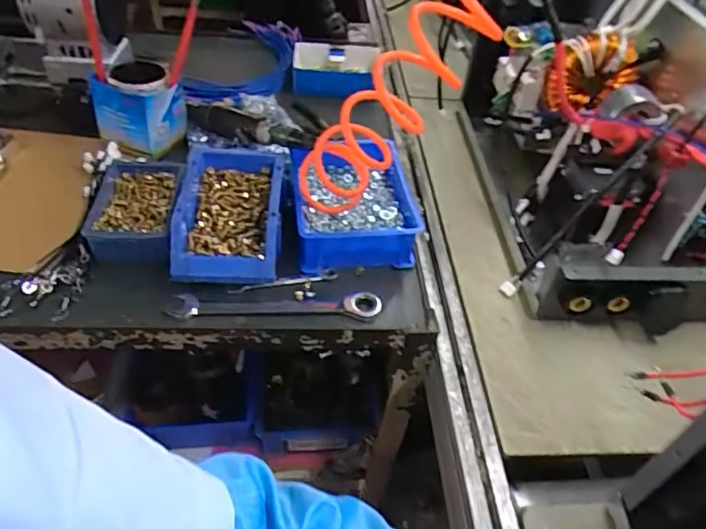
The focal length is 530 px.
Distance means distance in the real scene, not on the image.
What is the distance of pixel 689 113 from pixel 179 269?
0.585 metres

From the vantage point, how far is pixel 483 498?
48.0 centimetres

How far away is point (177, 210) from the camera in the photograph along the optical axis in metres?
0.591

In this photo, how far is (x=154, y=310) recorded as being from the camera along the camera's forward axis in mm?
594

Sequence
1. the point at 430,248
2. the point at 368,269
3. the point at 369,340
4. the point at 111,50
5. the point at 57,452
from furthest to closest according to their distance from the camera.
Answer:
1. the point at 111,50
2. the point at 430,248
3. the point at 368,269
4. the point at 369,340
5. the point at 57,452

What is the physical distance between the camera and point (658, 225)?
2.193 ft

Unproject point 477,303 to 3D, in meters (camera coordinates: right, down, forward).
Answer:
(0.148, 0.047, 0.629)

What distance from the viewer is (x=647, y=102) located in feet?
1.936

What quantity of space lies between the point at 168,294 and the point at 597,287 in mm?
472

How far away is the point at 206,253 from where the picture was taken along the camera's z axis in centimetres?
60.3

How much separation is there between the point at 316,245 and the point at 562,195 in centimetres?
33.8

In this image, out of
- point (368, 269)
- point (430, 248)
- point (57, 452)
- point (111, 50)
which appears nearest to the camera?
point (57, 452)

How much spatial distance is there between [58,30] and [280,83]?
348 mm

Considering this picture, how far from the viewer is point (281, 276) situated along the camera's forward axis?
0.625 meters

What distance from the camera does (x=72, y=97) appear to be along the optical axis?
0.818 metres

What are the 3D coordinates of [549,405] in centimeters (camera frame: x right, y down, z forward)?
(20.2, 14.5, 54.6)

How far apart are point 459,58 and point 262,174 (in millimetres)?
738

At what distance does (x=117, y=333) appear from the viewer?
0.560m

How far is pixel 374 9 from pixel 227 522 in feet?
3.896

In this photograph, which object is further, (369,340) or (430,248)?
(430,248)

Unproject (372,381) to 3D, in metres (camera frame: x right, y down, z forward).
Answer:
(0.034, 0.206, 0.937)

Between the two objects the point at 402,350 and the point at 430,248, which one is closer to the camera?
the point at 402,350

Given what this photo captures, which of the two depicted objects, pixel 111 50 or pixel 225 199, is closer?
pixel 225 199
